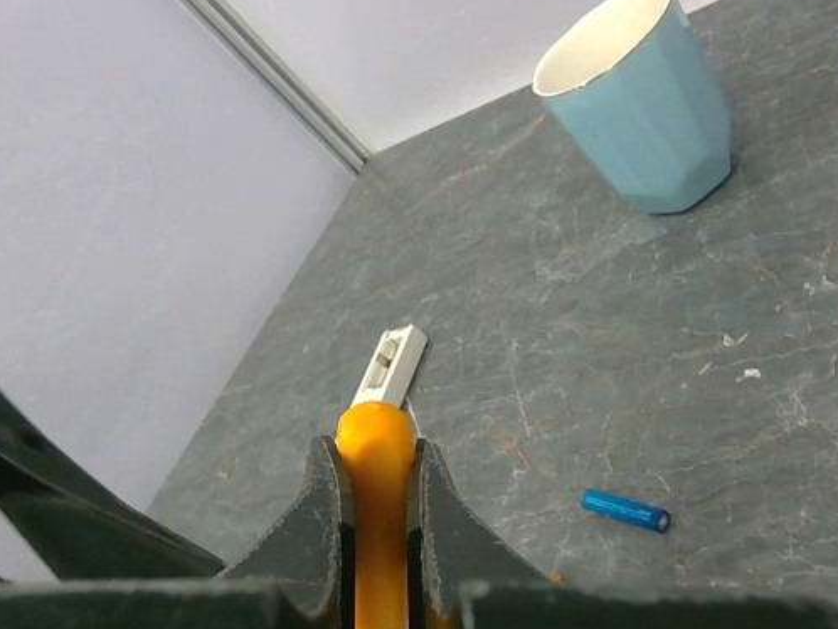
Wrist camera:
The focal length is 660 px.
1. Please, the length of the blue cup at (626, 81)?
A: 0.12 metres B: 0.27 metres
A: 0.12 metres
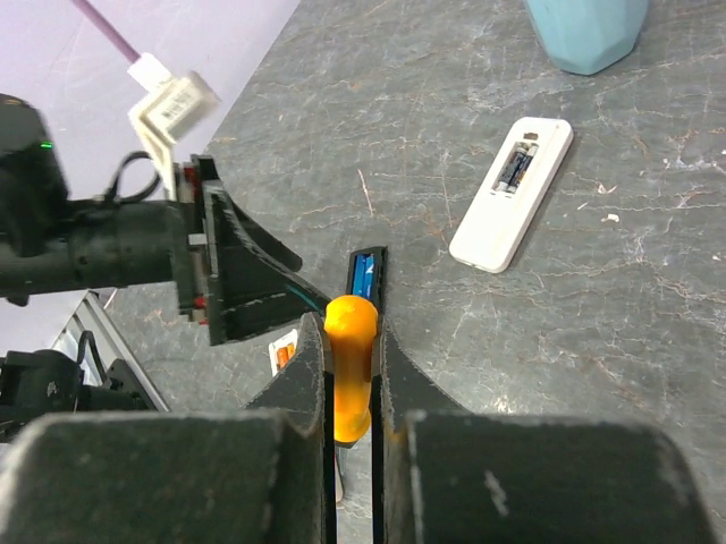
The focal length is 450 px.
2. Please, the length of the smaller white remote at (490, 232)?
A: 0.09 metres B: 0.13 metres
B: 0.13 metres
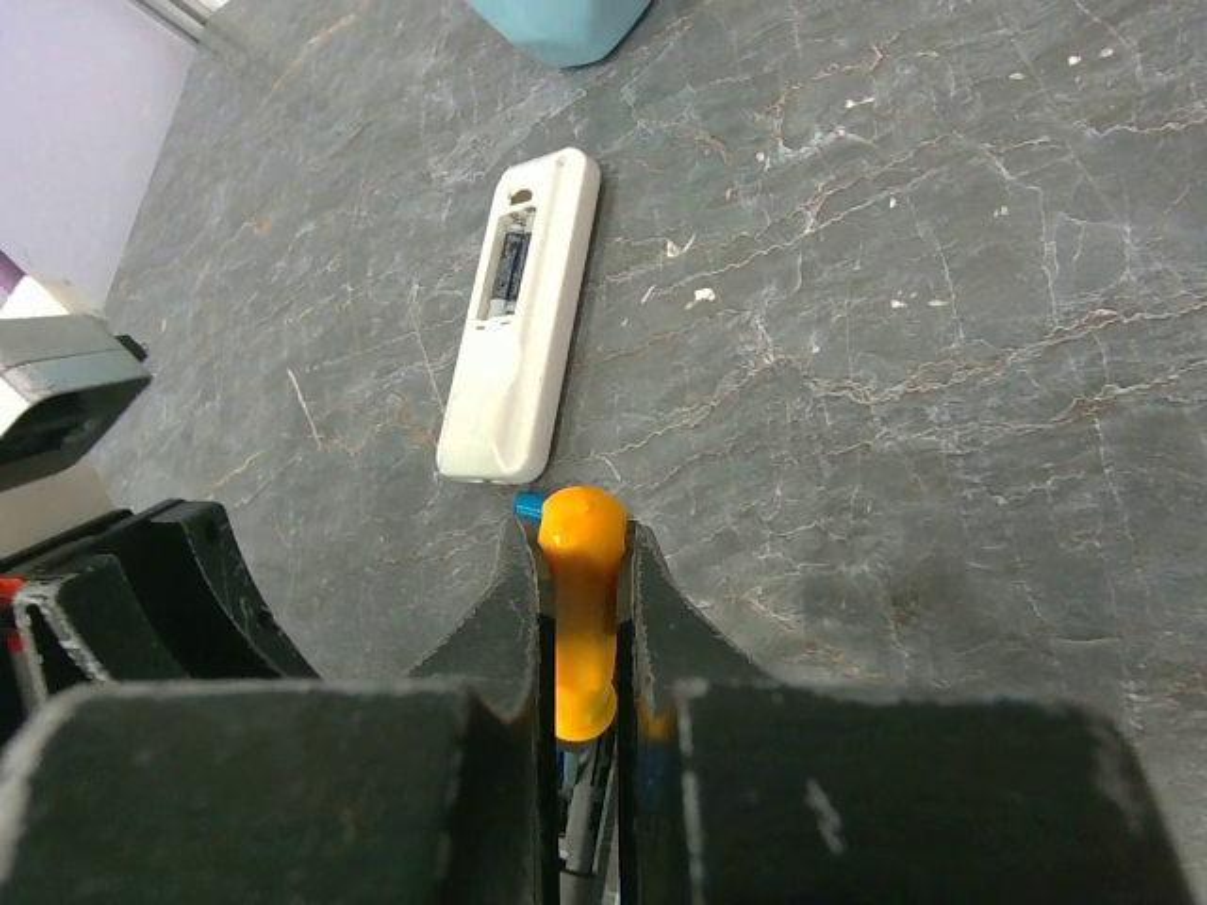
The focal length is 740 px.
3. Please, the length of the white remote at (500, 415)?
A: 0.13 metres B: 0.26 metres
A: 0.13 metres
